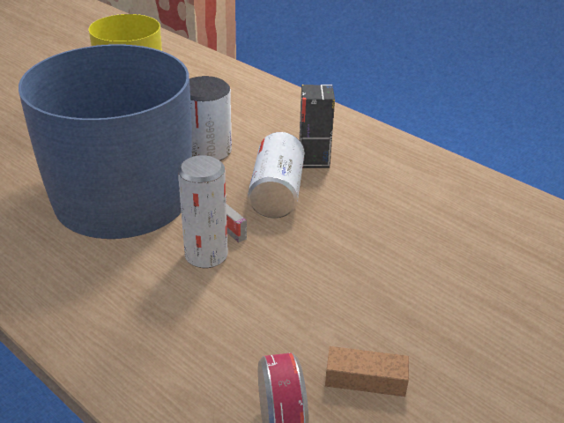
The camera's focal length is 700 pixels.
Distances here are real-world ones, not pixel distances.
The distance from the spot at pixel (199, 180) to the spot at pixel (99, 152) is 13 centimeters.
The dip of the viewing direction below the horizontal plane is 37 deg.
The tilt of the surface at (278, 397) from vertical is 57 deg.
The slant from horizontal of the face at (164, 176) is 87 deg.
